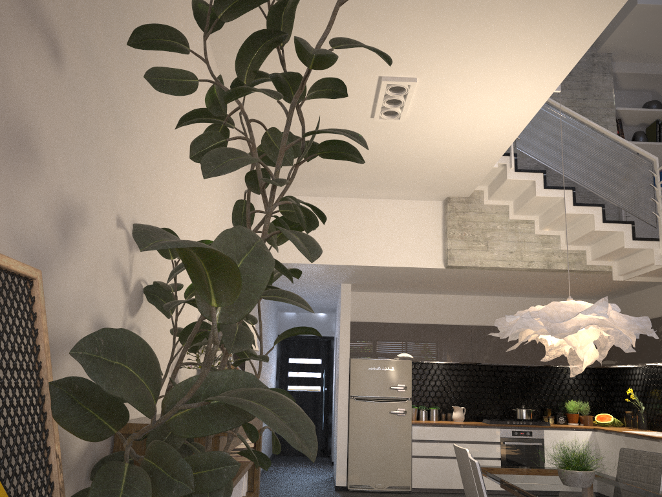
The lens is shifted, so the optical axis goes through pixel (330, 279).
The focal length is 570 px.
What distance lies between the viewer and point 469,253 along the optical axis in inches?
259

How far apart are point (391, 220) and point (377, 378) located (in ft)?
7.13

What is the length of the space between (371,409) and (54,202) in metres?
6.32

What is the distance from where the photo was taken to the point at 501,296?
28.2 feet

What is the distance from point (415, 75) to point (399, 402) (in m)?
4.64

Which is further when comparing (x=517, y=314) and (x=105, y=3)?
(x=517, y=314)

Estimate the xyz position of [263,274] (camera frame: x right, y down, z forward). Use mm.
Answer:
(-127, -11, 1072)

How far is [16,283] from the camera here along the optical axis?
148 centimetres

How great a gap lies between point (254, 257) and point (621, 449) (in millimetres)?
4473

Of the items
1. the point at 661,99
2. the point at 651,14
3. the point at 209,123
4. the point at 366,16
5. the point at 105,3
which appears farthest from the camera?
the point at 661,99

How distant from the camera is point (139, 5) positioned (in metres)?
2.37

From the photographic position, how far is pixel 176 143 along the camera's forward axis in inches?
119

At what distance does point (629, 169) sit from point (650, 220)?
0.56m

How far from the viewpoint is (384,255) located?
673 centimetres

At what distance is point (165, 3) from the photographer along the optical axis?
108 inches

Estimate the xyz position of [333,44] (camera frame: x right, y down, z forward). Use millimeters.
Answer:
(5, -569, 1384)

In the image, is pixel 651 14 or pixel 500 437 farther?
pixel 500 437

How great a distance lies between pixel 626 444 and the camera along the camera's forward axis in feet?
22.6

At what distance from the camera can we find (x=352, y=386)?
761 centimetres

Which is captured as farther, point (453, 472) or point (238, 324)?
point (453, 472)

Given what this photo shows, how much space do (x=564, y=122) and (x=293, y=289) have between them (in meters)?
4.33

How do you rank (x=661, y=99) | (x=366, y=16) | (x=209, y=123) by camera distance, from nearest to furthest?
(x=366, y=16)
(x=209, y=123)
(x=661, y=99)

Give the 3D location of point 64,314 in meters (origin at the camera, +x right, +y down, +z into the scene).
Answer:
(-0.82, 0.11, 1.77)
